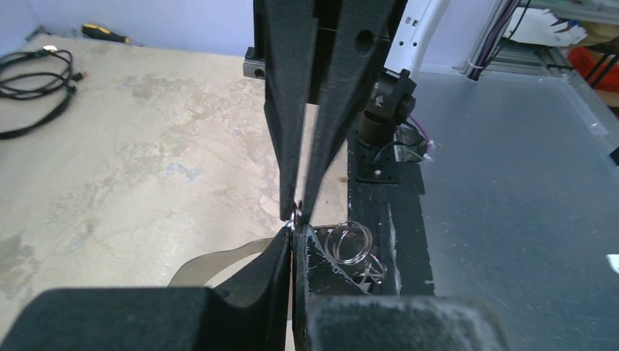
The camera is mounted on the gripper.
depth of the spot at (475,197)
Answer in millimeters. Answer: About 509 mm.
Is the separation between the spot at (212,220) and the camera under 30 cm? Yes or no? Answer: No.
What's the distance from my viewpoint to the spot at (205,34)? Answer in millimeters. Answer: Around 739 mm.
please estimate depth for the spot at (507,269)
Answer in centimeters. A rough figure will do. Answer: Looks like 43 cm.
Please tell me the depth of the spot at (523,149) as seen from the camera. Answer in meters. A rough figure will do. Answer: 0.59 m from the camera.
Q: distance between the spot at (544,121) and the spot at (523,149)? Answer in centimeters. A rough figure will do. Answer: roughly 13 cm
